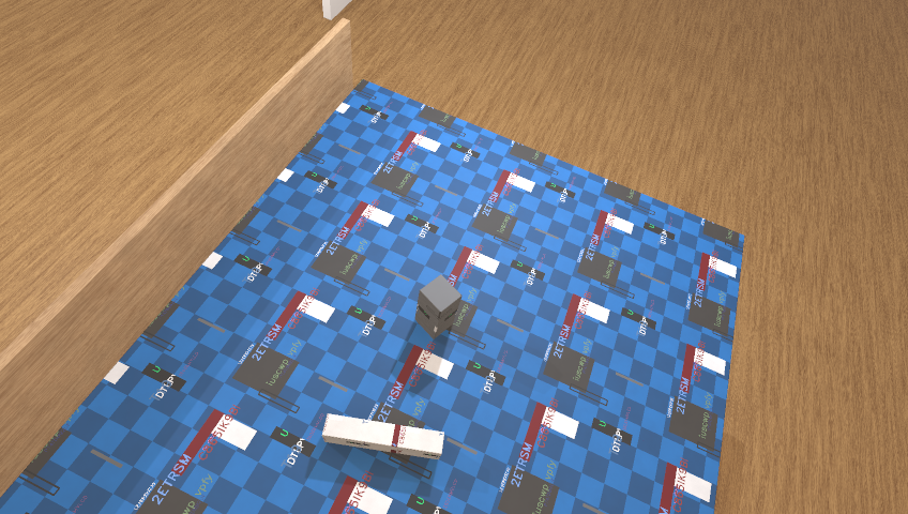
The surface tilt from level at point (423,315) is 90 degrees.
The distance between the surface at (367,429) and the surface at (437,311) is 224 millimetres.
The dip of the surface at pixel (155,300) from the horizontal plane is 90 degrees.
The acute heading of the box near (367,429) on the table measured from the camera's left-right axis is 7 degrees.
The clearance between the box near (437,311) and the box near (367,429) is 179 millimetres.
